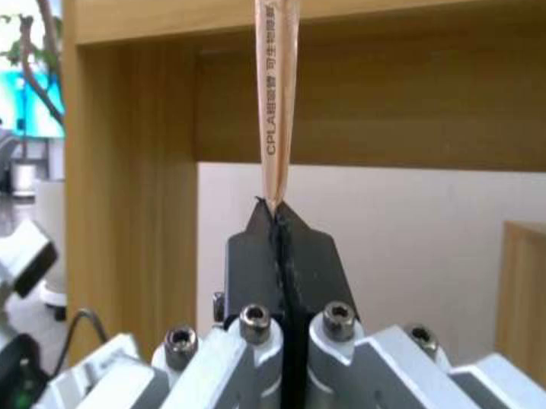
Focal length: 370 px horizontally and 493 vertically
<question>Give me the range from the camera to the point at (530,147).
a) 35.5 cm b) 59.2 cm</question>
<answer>b</answer>
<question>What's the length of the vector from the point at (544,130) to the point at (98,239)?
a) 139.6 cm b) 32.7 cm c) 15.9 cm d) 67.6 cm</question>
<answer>d</answer>
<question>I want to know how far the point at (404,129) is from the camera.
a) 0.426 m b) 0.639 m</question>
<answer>b</answer>
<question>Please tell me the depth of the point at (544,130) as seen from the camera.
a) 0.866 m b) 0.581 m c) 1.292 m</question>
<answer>b</answer>
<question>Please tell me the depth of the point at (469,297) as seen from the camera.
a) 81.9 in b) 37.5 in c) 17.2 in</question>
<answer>b</answer>
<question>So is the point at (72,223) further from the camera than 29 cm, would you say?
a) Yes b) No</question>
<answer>a</answer>
